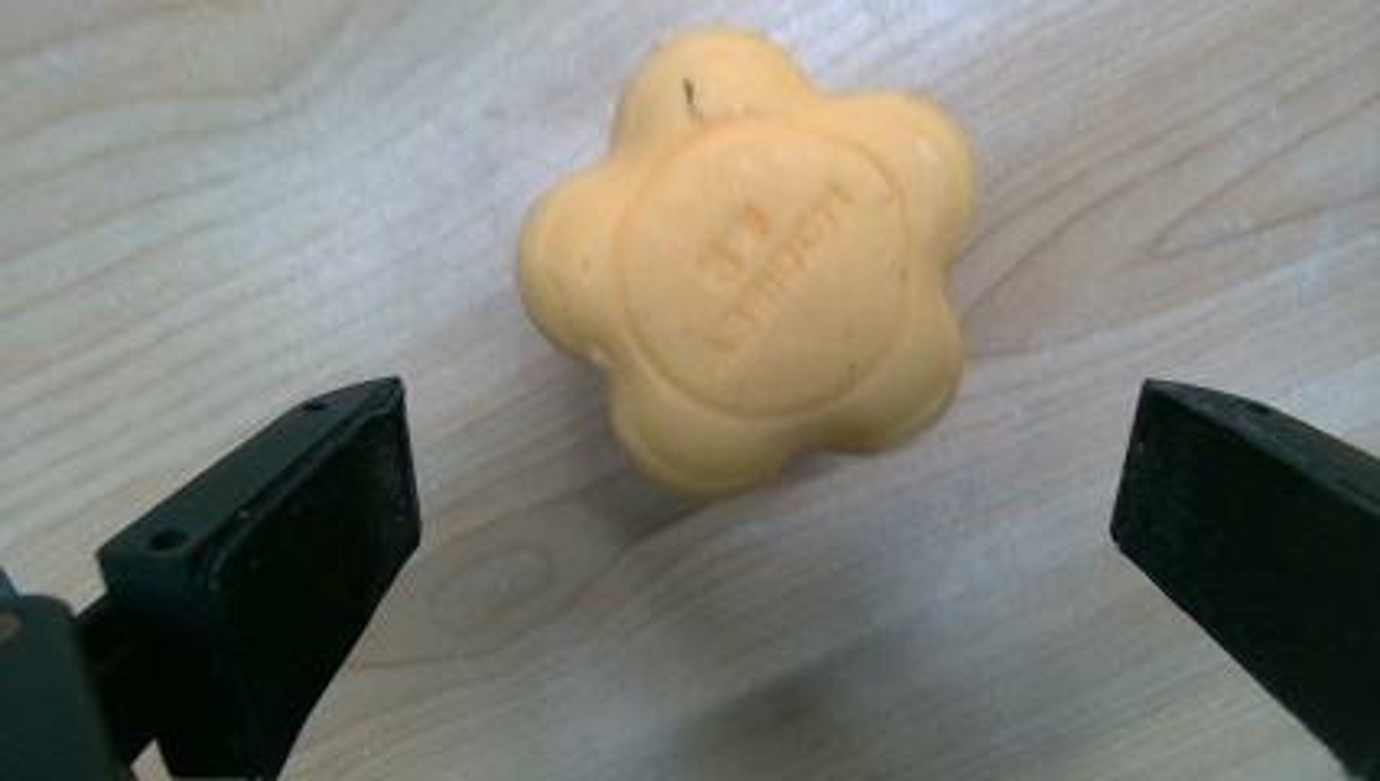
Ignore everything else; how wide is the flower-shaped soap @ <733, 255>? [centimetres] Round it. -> roughly 6 cm
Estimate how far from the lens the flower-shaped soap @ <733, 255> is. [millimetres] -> roughly 90 mm
